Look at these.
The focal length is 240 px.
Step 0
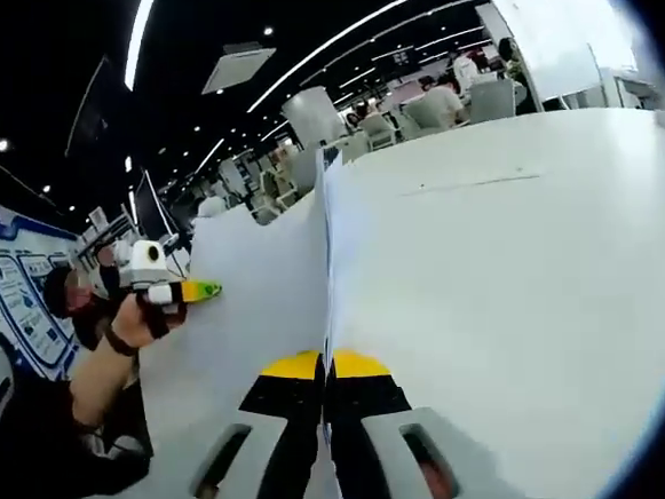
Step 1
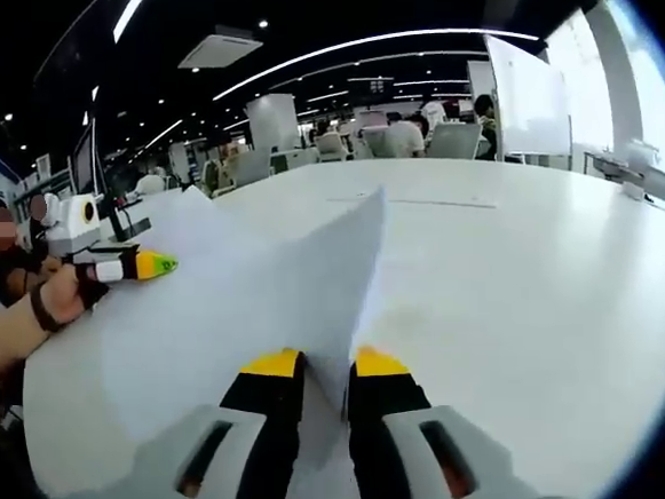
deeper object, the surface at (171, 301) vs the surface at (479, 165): The surface at (479, 165).
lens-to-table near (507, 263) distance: 7.0 inches.
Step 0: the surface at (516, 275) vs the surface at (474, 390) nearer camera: The surface at (474, 390).
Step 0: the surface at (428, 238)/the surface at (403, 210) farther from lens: The surface at (403, 210).
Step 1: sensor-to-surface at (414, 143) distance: 79.8 inches.
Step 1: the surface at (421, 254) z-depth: 8.6 inches.
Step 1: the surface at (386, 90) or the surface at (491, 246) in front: The surface at (491, 246).
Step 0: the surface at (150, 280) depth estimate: 10.6 inches.
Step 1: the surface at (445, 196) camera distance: 14.7 inches.
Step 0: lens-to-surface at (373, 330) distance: 8.2 inches.
